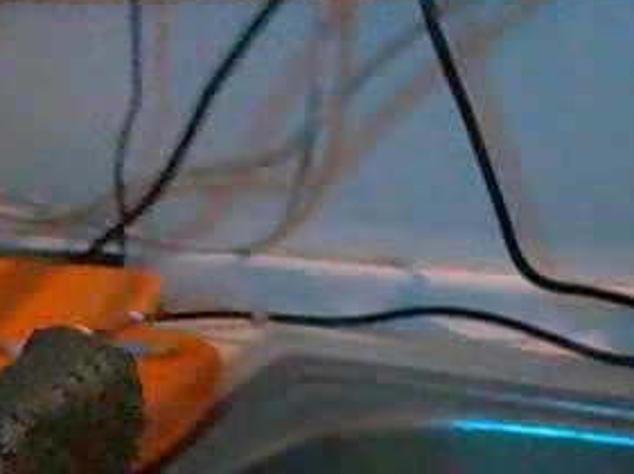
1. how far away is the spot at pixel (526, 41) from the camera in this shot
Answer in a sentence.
The depth is 45.7 cm.
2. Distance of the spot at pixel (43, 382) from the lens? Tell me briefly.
Depth: 8.3 cm.
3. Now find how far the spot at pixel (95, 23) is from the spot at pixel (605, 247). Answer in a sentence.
I'd say 33.2 cm.
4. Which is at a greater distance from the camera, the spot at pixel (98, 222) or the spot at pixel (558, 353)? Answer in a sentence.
The spot at pixel (98, 222) is farther.
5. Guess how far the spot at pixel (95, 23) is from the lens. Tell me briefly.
Looks like 57.0 cm.
